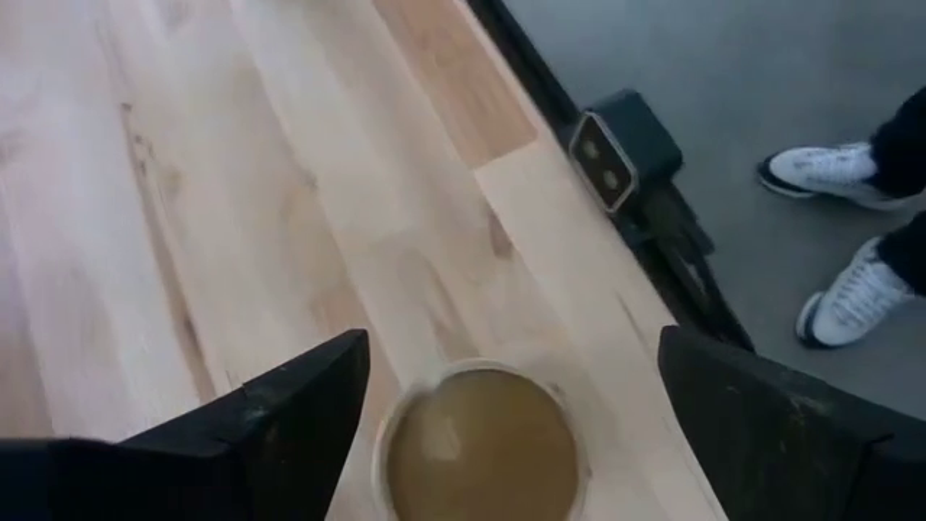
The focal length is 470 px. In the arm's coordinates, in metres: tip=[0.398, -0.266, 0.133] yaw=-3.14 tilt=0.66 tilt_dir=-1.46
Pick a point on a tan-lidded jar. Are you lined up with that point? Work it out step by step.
Tan-lidded jar: pixel (482, 443)
Where the gripper would land if lowered straight down: (509, 384)
Error right in the picture: about -0.008 m
Error up in the picture: about -0.023 m
Picture right, in the arm's axes = (cos(yaw), sin(yaw)) = (cos(-3.14), sin(-3.14)) = (-1.000, -0.002)
Picture up, in the arm's axes = (-sin(yaw), cos(yaw)) = (0.002, -1.000)
Move = error right * picture right + error up * picture up = -0.008 * (-1.000, -0.002) + (-0.023) * (0.002, -1.000) = (0.008, 0.023) m
Target = tip + move = (0.398, -0.266) + (0.008, 0.023) = (0.406, -0.243) m
Length of the move = sqrt(0.008^2 + 0.023^2) = 0.024 m
Lined up (within 0.02 m)? 0.024 >= 0.02, so no
